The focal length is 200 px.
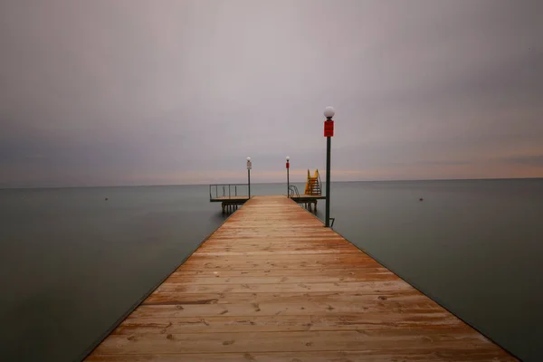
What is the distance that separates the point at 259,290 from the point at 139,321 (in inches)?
54.5

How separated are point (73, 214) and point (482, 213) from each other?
61.0 meters

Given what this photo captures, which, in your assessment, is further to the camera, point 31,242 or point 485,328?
point 31,242

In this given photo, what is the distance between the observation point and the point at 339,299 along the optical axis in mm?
2537

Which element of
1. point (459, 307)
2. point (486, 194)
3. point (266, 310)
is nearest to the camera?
point (266, 310)

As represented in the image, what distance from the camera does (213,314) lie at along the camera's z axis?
2287 mm

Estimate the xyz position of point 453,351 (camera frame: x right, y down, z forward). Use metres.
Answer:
(1.65, 1.54, 1.82)

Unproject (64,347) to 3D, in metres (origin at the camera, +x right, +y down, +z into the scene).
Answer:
(-6.51, 5.26, 6.33)

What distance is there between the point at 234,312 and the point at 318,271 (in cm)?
154

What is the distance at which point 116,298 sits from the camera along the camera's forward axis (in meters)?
8.84

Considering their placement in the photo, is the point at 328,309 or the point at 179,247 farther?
the point at 179,247

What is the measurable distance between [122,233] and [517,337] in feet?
86.4

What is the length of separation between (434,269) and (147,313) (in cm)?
1424

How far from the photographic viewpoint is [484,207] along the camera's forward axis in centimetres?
3109

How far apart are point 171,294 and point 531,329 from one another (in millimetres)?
11361

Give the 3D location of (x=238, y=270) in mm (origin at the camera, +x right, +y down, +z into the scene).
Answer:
(-560, 1512, 3410)

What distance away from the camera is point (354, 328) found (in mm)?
2053

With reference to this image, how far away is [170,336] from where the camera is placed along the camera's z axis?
197 cm

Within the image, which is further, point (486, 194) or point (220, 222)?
point (486, 194)

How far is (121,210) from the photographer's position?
3759cm

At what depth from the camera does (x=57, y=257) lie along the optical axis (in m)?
13.9

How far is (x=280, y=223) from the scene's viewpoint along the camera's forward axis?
22.5 ft

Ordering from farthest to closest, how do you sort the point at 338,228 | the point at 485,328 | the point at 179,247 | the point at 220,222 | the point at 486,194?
the point at 486,194 → the point at 220,222 → the point at 338,228 → the point at 179,247 → the point at 485,328
